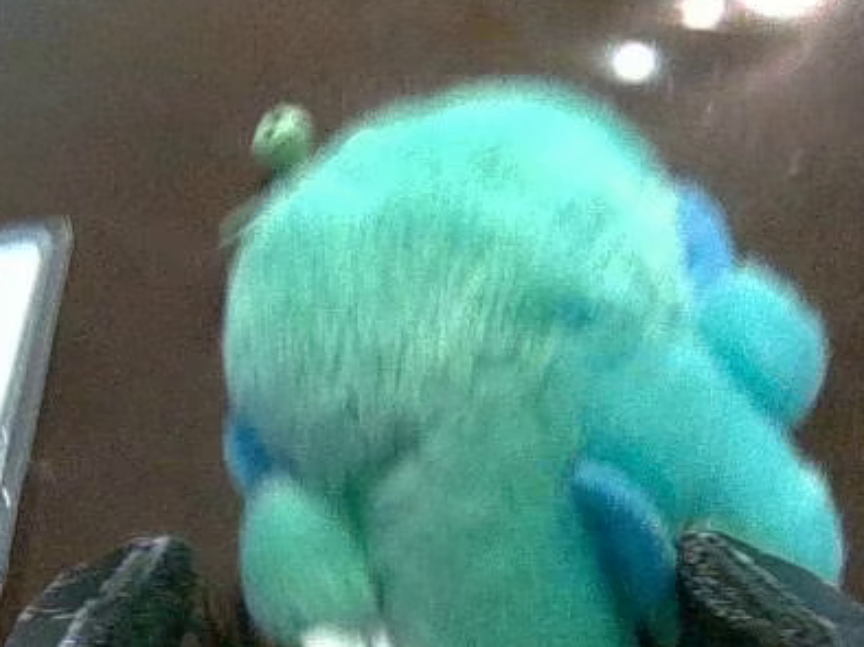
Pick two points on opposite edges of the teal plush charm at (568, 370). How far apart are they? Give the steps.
True size ~ 8.1 cm
Edge pixels: (281, 644), (724, 222)
Size in the image = sqrt((724 - 281)**2 + (644 - 222)**2) = 612 px
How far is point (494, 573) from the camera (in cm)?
10.4
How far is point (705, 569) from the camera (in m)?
0.096
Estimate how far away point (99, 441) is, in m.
0.167
